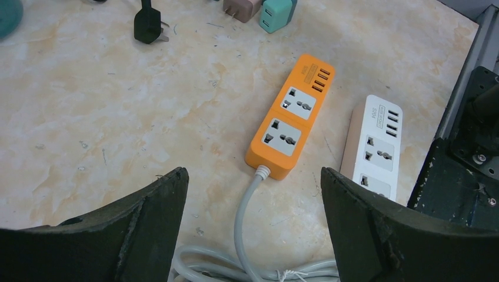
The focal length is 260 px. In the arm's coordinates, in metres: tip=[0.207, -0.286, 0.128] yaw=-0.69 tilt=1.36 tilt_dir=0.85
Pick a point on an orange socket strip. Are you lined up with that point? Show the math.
Orange socket strip: at (276, 146)
Where the gripper would land if lowered straight down: (238, 210)
Gap right in the picture ≈ 0.034 m
Gap up in the picture ≈ 0.061 m
Picture right, in the arm's axes = (cos(yaw), sin(yaw)) = (cos(-0.69), sin(-0.69)) = (0.771, -0.637)
Picture up, in the arm's axes = (-sin(yaw), cos(yaw)) = (0.637, 0.771)
Move = gap right * picture right + gap up * picture up = 0.034 * (0.771, -0.637) + 0.061 * (0.637, 0.771) = (0.065, 0.025) m
New position = tip + move = (0.207, -0.286) + (0.065, 0.025) = (0.272, -0.261) m
Distance to move = sqrt(0.065^2 + 0.025^2) = 0.070 m
Lined up (within 0.02 m)? 0.070 >= 0.02, so no
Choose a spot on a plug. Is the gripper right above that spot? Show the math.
Plug: at (147, 29)
Where the gripper would land if lowered straight down: (238, 210)
Gap right in the picture ≈ -0.113 m
Gap up in the picture ≈ 0.196 m
Picture right, in the arm's axes = (cos(yaw), sin(yaw)) = (cos(-0.69), sin(-0.69)) = (0.771, -0.637)
Picture up, in the arm's axes = (-sin(yaw), cos(yaw)) = (0.637, 0.771)
Move = gap right * picture right + gap up * picture up = -0.113 * (0.771, -0.637) + 0.196 * (0.637, 0.771) = (0.038, 0.223) m
New position = tip + move = (0.207, -0.286) + (0.038, 0.223) = (0.245, -0.063) m
Distance to move = sqrt(0.038^2 + 0.223^2) = 0.226 m
Lined up (within 0.02 m)? 0.226 >= 0.02, so no
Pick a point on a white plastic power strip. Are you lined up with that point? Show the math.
White plastic power strip: at (371, 155)
Where the gripper would land if lowered straight down: (238, 210)
Gap right in the picture ≈ 0.139 m
Gap up in the picture ≈ 0.061 m
Picture right, in the arm's axes = (cos(yaw), sin(yaw)) = (cos(-0.69), sin(-0.69)) = (0.771, -0.637)
Picture up, in the arm's axes = (-sin(yaw), cos(yaw)) = (0.637, 0.771)
Move = gap right * picture right + gap up * picture up = 0.139 * (0.771, -0.637) + 0.061 * (0.637, 0.771) = (0.146, -0.042) m
New position = tip + move = (0.207, -0.286) + (0.146, -0.042) = (0.353, -0.328) m
Distance to move = sqrt(0.146^2 + (-0.042)^2) = 0.152 m
Lined up (within 0.02 m)? 0.152 >= 0.02, so no
